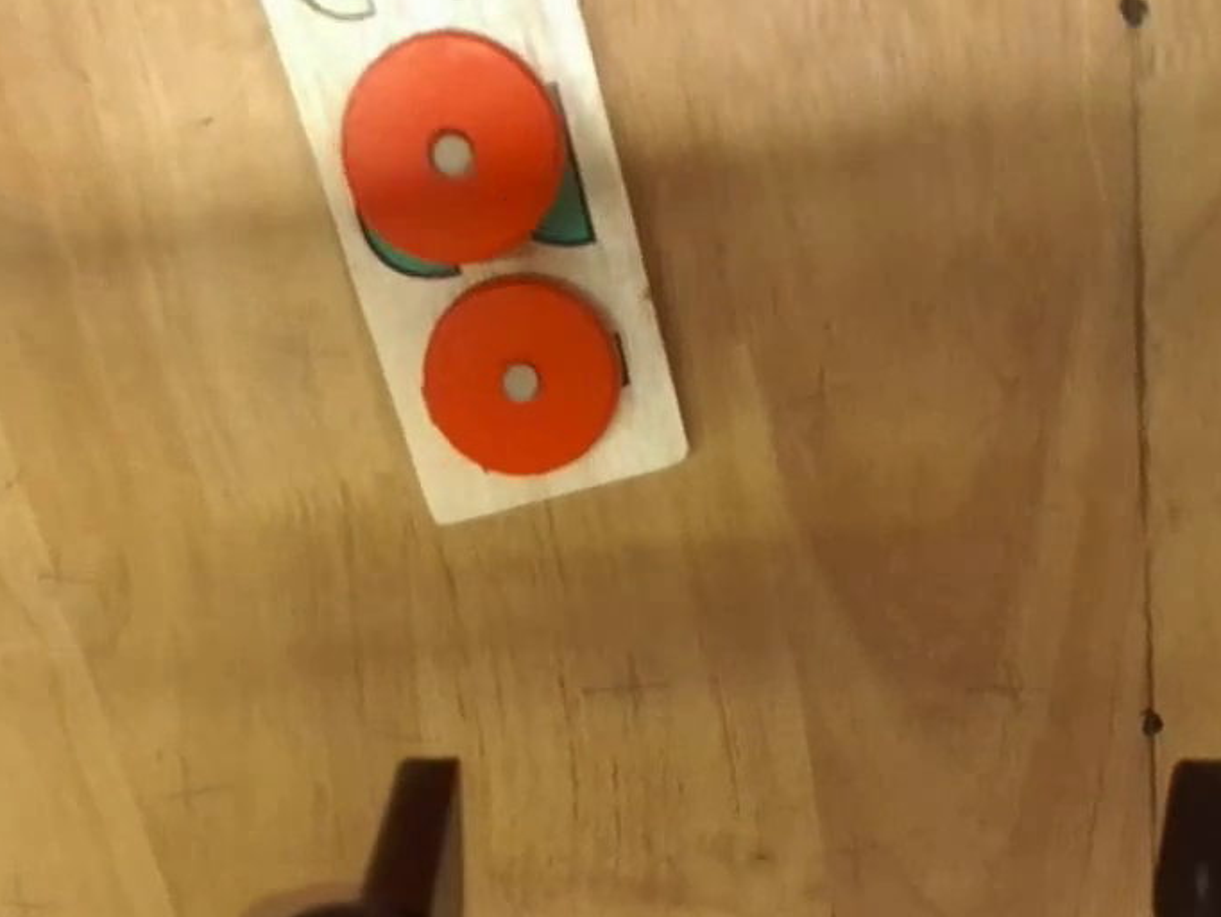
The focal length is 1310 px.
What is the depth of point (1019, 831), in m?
0.301
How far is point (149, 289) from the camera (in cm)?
25.8
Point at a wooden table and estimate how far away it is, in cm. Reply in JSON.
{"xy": [135, 421], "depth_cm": 26.7}
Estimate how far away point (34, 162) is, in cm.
24.9
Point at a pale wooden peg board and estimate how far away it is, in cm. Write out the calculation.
Pixel: (577, 471)
Edges: (344, 251), (622, 177)
Span in pixels = √((622 − 344)² + (251 − 177)²) = 288 px
Actual span ≈ 5.3 cm
Depth = focal length × actual span ÷ span in pixels = 1310 × 5.3 ÷ 288 = 24.1 cm
